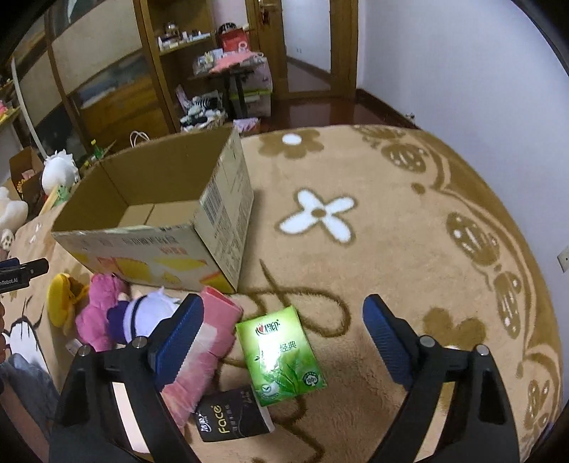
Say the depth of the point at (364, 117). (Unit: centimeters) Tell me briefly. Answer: Depth: 146.6 centimetres.
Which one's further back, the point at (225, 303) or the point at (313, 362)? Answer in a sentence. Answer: That's the point at (225, 303).
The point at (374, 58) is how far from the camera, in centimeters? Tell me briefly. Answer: About 125.5 centimetres.
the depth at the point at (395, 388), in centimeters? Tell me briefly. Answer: Looks like 14.0 centimetres.
